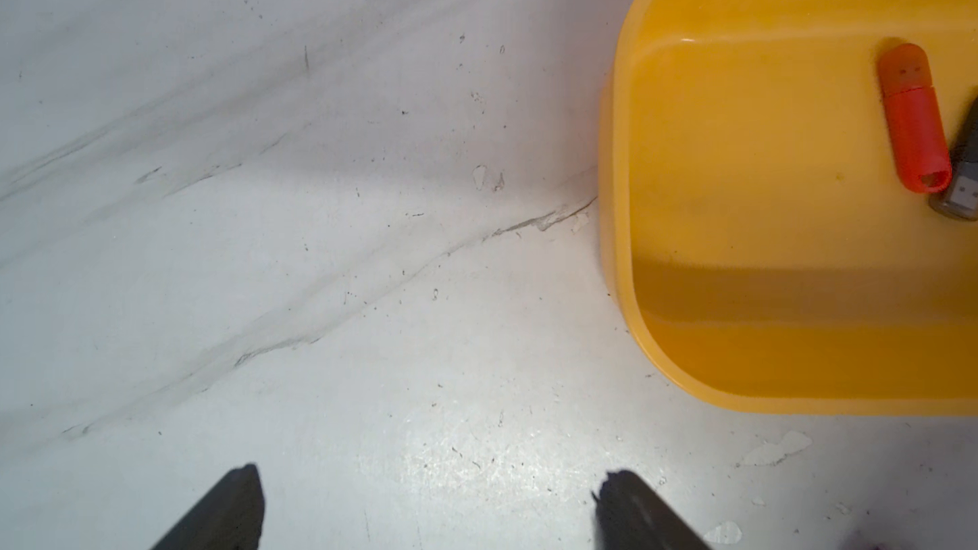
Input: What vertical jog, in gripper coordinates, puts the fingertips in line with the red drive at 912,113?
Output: 43 mm up.
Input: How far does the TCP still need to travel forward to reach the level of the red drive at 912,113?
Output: 145 mm.
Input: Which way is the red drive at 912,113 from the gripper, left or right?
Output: Right.
